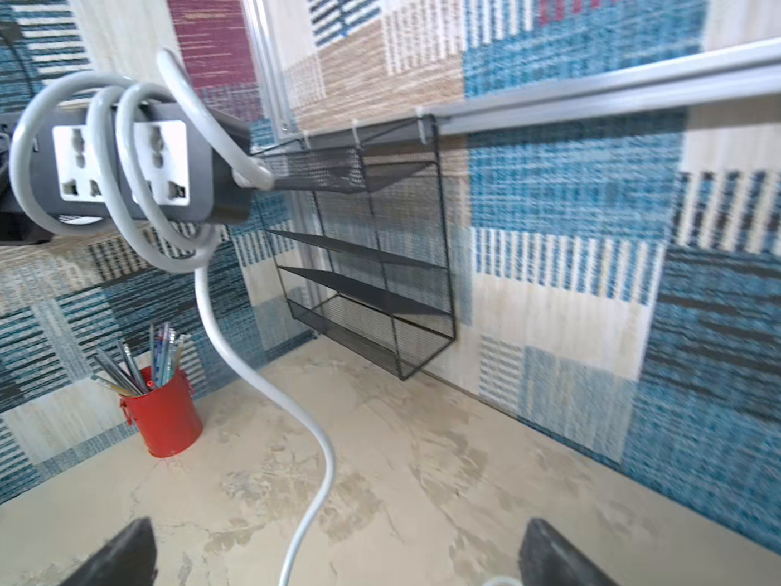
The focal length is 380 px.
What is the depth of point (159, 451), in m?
0.62
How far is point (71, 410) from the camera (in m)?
0.69
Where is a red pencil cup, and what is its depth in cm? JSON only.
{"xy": [165, 416], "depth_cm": 59.5}
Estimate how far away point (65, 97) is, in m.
0.20
